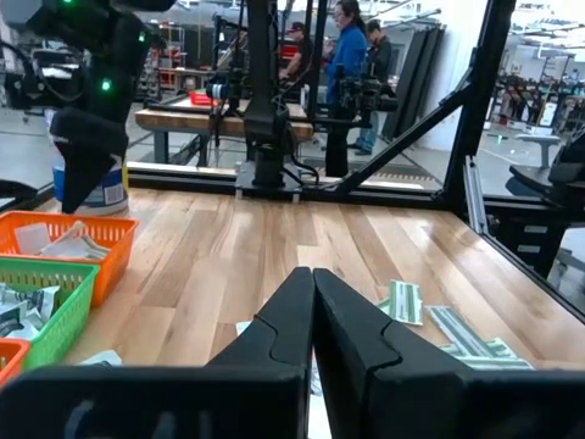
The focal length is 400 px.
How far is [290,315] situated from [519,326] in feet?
1.493

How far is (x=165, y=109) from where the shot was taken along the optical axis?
4.020 ft

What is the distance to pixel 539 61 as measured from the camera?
149.13 inches

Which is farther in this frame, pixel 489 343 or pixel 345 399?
pixel 489 343

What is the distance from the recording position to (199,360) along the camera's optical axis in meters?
0.338

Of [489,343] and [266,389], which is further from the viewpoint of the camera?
[489,343]

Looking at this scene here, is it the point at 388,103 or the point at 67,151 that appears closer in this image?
the point at 67,151

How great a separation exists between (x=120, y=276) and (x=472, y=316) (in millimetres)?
403

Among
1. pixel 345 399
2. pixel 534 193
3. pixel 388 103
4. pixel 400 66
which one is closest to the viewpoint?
pixel 345 399

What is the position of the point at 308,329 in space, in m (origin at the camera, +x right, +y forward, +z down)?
(0.003, 0.070, 0.020)

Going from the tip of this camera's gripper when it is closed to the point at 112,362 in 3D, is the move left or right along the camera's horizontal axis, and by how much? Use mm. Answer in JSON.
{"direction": "left", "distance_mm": 157}

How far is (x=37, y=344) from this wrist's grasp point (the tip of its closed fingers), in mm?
257

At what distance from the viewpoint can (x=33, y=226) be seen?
1.499 ft

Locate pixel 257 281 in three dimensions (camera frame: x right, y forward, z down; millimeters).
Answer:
(-42, 473, 74)

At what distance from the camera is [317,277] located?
98 millimetres

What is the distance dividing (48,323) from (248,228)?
0.355 metres

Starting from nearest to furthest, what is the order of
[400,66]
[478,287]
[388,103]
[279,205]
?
[478,287]
[279,205]
[388,103]
[400,66]

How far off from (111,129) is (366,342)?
383 millimetres

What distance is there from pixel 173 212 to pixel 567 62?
4324 millimetres

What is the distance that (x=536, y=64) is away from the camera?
3.801 m

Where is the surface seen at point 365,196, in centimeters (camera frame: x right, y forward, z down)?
(14.1, 77.9, -4.4)

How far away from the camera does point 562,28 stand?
3.616 meters

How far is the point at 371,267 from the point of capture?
53.7cm

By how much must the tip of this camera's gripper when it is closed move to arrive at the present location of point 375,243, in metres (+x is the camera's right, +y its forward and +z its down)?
(0.121, 0.504, 0.017)

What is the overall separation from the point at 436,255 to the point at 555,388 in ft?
1.930

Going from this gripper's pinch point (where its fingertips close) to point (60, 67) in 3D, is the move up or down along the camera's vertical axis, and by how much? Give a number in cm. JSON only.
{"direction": "up", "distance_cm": 17.0}

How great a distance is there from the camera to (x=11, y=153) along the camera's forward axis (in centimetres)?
371.8
